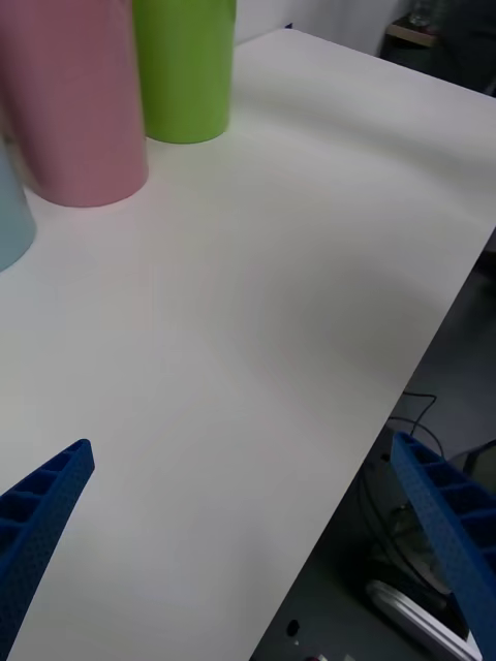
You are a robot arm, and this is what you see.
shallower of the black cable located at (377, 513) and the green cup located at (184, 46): The green cup
